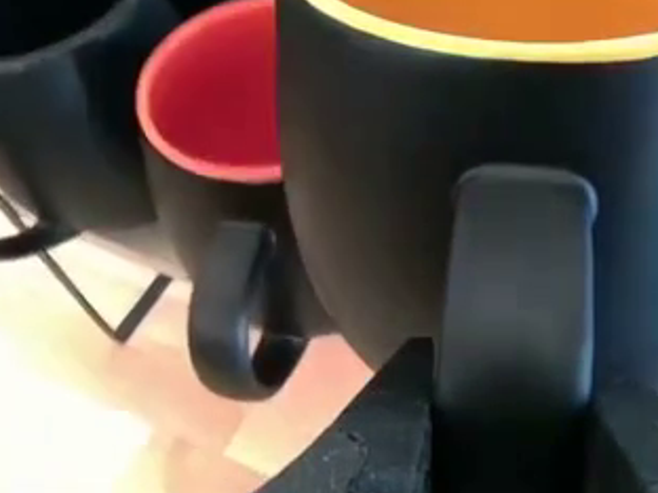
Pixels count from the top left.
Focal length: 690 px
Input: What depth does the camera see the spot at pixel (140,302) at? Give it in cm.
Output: ~51.3 cm
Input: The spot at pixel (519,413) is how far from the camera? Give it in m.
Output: ~0.081 m
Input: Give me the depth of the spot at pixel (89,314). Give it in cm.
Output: ~51.0 cm
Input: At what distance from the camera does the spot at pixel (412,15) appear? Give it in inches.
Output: ~6.1 in
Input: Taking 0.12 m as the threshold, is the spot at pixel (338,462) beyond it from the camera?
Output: no
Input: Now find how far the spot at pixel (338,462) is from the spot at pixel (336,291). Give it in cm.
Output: ~6.7 cm
